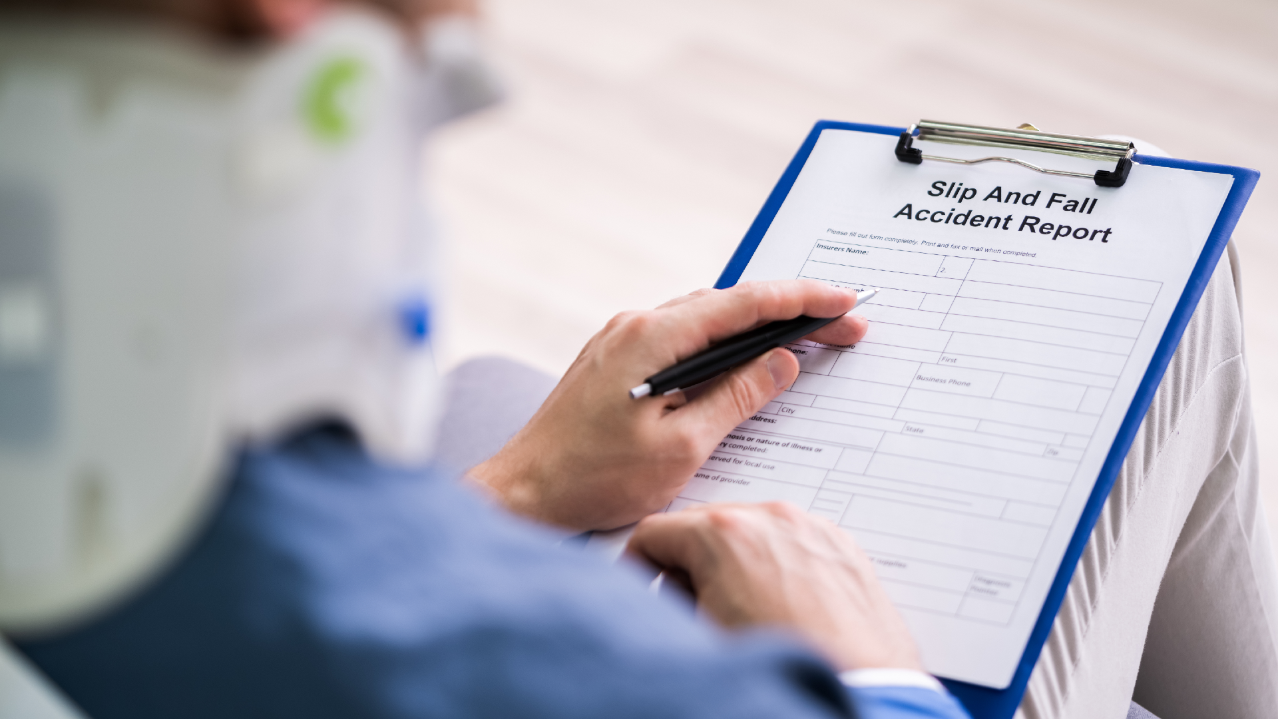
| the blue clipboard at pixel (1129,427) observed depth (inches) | 30.6 |
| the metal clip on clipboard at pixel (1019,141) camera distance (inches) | 35.9 |
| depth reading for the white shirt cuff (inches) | 27.2 |
